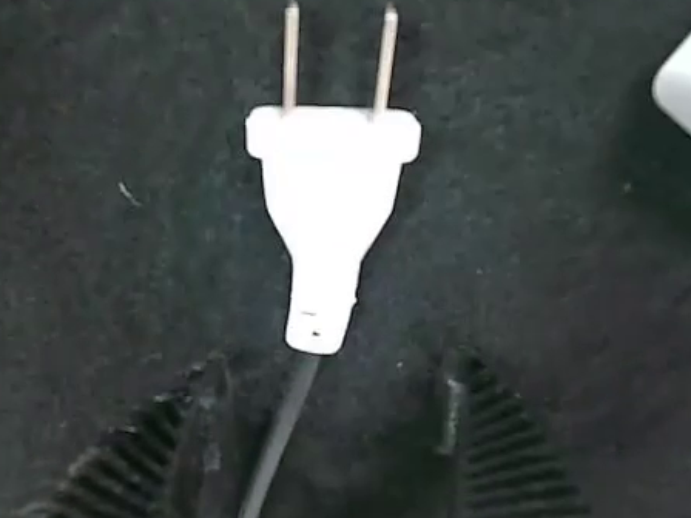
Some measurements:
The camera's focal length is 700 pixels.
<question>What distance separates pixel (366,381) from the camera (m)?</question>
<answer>0.126 m</answer>
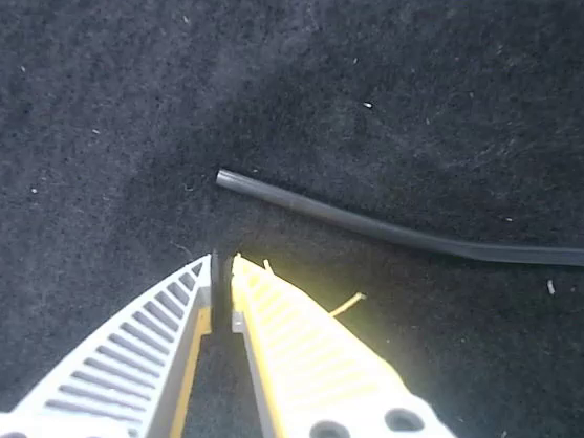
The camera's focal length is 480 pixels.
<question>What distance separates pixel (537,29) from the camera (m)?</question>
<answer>0.118 m</answer>
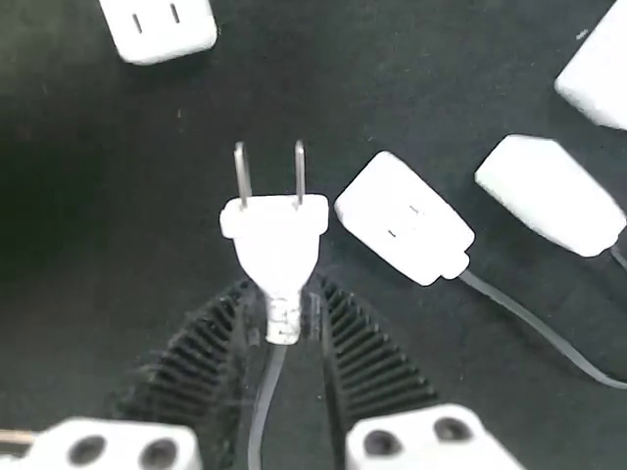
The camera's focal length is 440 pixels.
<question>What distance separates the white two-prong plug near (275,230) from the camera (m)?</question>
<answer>0.106 m</answer>
